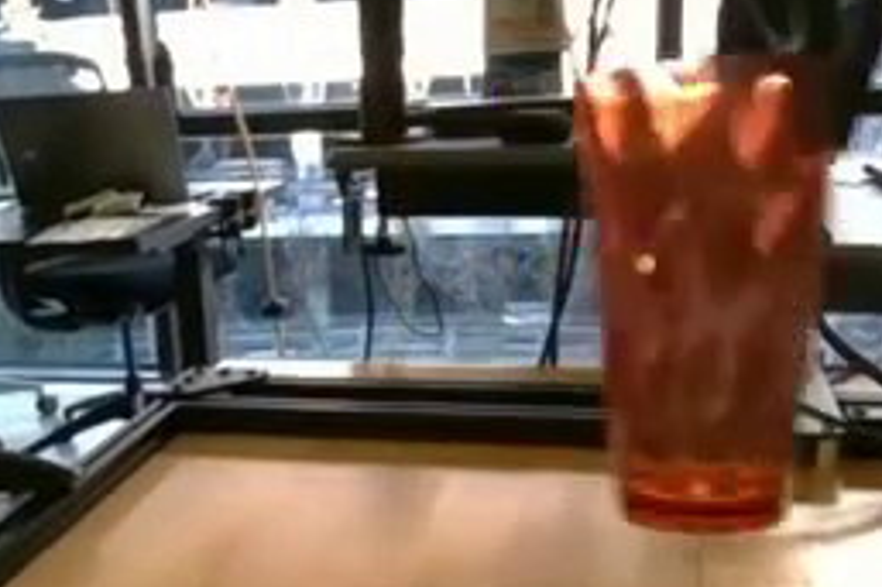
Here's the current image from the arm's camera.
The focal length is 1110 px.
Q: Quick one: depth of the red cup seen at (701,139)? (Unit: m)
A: ~0.367 meters
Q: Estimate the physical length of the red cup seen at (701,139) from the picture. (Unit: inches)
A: ~6.3 inches
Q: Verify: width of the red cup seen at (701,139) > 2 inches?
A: yes
